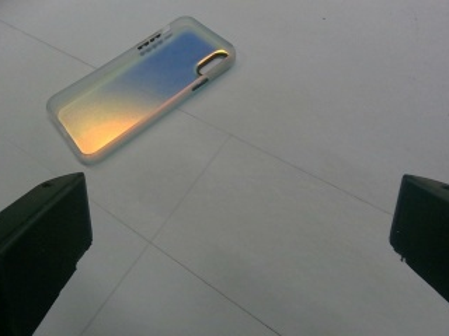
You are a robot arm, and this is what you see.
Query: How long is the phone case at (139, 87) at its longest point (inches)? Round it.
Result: approx. 6 inches
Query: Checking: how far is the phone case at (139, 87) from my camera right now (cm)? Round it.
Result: approx. 25 centimeters
